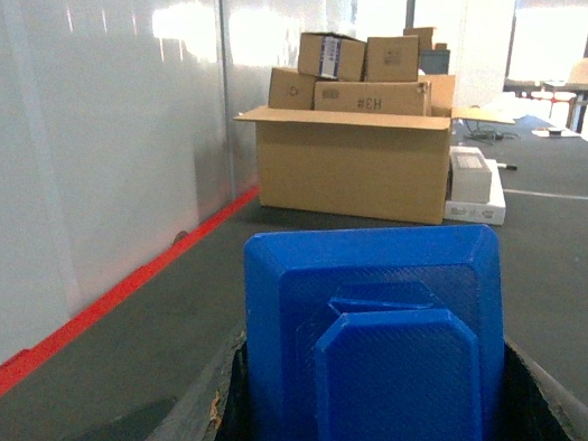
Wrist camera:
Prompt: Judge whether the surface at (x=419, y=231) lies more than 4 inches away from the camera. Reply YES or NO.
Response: NO

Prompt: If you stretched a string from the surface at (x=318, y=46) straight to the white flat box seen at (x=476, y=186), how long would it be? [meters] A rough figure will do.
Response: 0.50 meters

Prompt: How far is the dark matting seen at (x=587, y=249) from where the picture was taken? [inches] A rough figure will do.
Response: 36 inches

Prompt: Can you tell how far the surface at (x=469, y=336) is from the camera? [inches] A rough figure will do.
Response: 3 inches

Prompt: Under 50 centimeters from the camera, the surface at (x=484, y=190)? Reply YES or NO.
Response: NO

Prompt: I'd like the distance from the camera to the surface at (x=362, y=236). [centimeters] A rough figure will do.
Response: 8 centimeters

